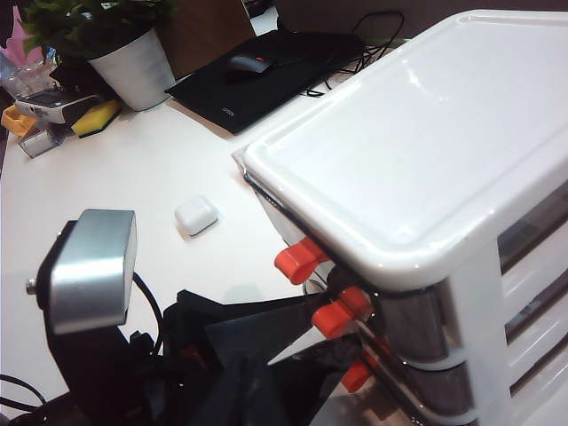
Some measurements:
### Would you say the plant pot at (133,66) or the mouse at (248,64) is farther from the camera?
The plant pot

### I'm trying to tell which is farther from the camera, the surface at (177,44) or the surface at (503,383).
The surface at (177,44)

### Depth of the surface at (240,413) from the viewer?
86 millimetres

